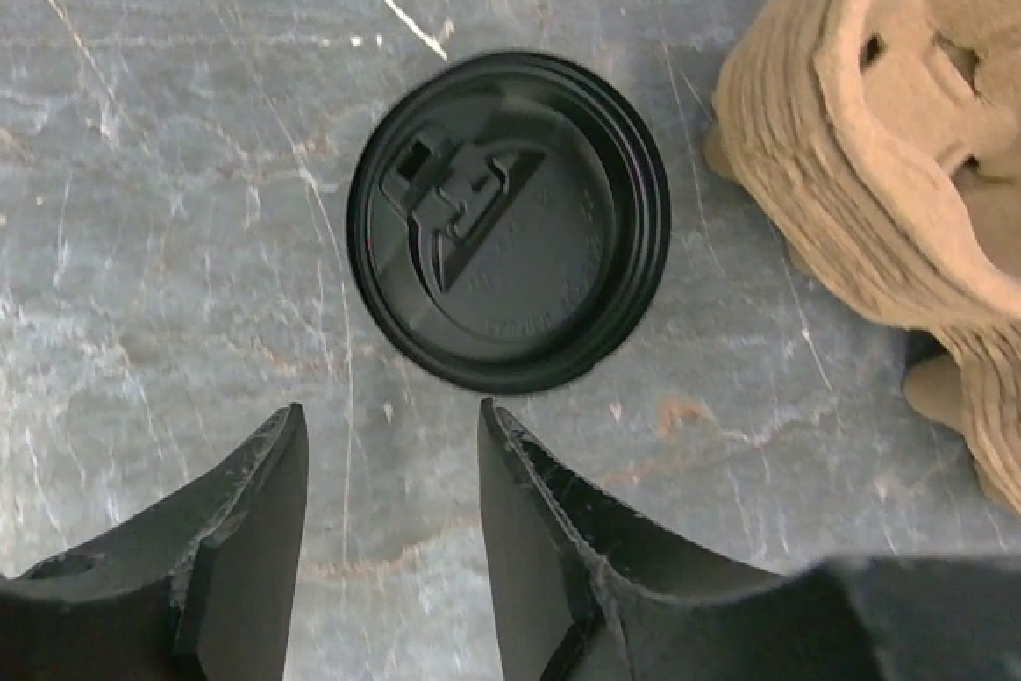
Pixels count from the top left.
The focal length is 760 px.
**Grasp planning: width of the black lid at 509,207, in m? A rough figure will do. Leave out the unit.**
0.09

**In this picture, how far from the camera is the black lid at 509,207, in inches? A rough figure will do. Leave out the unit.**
9

